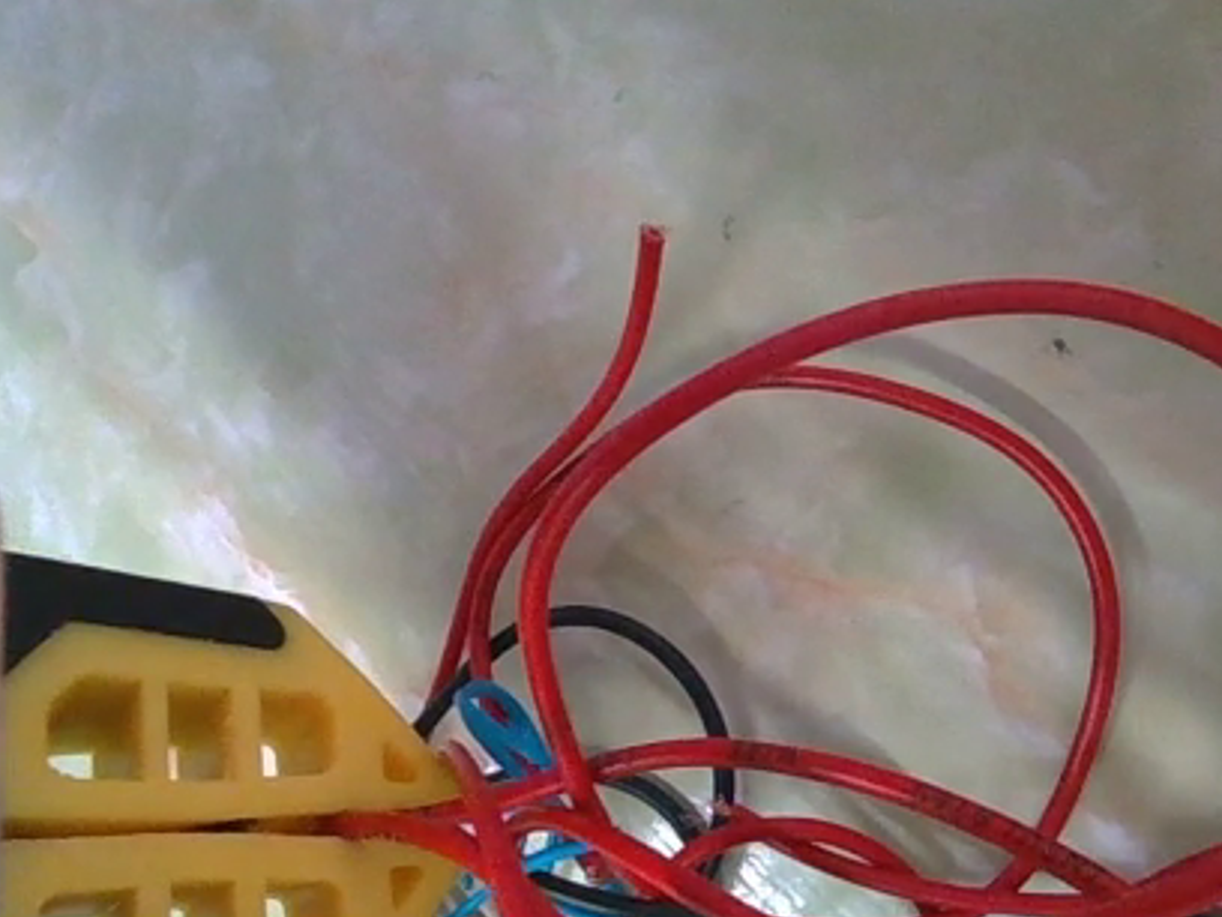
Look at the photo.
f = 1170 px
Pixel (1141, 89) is 0 inches above the work surface.
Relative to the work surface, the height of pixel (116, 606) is 3 inches.
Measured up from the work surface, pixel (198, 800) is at 3 inches.
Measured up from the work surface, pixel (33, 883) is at 4 inches.
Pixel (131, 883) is 4 inches above the work surface.
